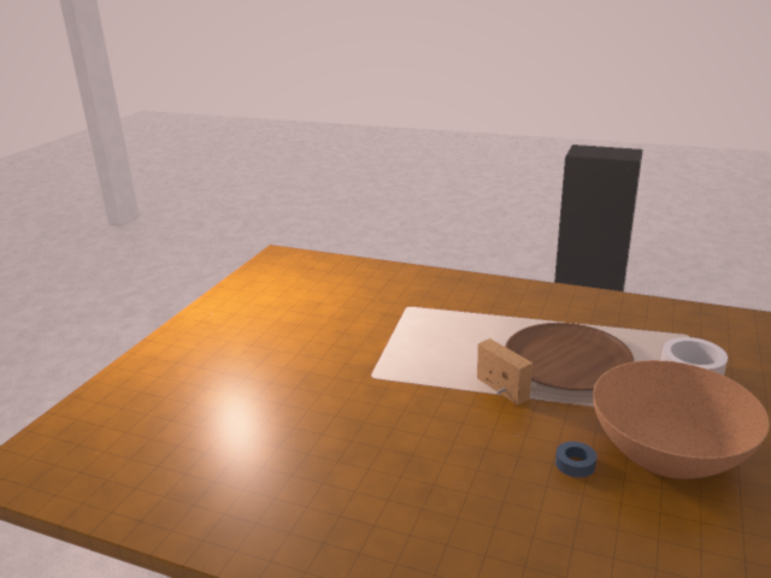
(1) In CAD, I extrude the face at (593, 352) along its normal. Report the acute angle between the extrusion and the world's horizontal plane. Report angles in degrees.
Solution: 90
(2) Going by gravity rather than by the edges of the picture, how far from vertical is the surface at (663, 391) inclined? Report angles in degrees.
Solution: 36
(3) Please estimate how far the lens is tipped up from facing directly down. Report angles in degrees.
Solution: 63
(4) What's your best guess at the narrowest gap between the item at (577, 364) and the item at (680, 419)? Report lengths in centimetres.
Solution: 5
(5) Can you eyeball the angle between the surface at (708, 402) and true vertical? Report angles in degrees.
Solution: 35
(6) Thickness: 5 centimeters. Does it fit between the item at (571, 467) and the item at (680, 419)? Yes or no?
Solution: no
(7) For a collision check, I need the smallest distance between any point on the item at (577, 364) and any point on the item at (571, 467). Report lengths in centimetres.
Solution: 14
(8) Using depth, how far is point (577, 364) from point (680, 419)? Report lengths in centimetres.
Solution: 20
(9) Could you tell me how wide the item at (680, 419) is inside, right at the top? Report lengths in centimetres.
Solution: 23
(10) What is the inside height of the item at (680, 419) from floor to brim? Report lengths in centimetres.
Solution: 7
